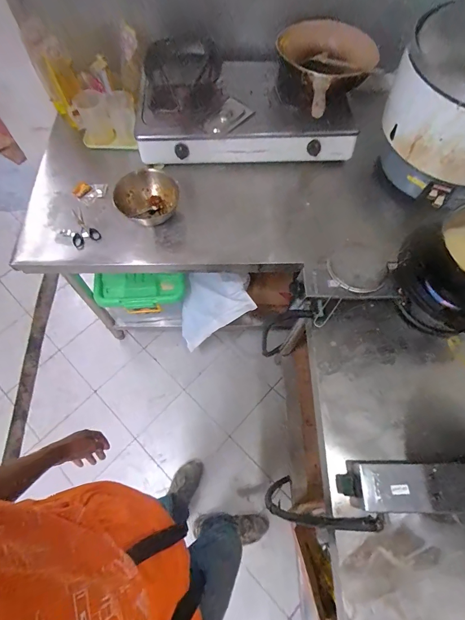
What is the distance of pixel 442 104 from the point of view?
74.0cm

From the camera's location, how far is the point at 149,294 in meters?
1.238

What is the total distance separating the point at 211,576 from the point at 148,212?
958 millimetres

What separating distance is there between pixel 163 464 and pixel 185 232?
100.9cm

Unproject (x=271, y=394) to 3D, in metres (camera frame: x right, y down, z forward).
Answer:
(0.177, 0.390, 1.470)

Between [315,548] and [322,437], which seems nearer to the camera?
[322,437]

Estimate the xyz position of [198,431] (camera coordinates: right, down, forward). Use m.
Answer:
(-0.157, 0.561, 1.477)

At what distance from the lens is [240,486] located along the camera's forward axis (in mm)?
1342

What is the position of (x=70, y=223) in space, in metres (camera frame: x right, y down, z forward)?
(-0.480, -0.255, 0.948)

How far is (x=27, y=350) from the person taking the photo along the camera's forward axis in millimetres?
1658

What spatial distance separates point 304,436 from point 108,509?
103.7cm

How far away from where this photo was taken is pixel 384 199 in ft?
3.344

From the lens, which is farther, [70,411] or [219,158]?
[70,411]

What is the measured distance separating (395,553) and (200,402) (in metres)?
1.006

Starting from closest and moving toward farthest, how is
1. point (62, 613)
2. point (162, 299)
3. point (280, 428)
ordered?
point (62, 613)
point (162, 299)
point (280, 428)

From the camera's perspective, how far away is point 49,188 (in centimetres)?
100.7

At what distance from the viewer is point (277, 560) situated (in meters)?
1.273

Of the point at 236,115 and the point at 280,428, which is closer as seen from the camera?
the point at 236,115

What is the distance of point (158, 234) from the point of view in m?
0.961

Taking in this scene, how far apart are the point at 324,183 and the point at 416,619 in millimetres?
1112

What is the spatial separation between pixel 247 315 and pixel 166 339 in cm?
45.3

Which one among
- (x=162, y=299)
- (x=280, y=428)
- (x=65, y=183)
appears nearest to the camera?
(x=65, y=183)

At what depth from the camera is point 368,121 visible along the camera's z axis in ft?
3.193
